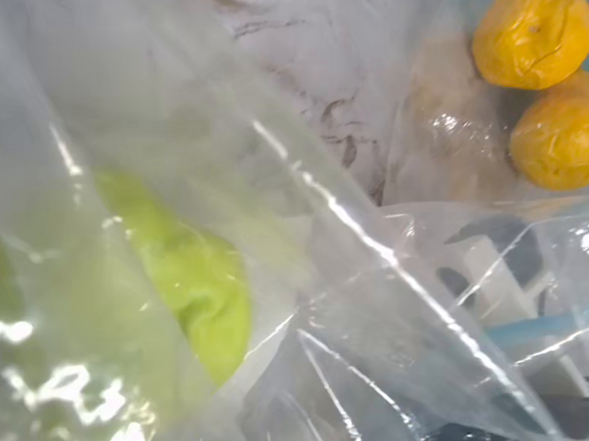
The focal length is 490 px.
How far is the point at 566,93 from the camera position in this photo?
389 millimetres

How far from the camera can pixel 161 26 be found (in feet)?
0.667

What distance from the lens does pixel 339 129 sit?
0.905ft

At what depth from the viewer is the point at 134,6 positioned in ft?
0.643

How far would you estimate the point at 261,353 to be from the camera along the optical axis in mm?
179

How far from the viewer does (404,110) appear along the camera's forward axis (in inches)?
12.67
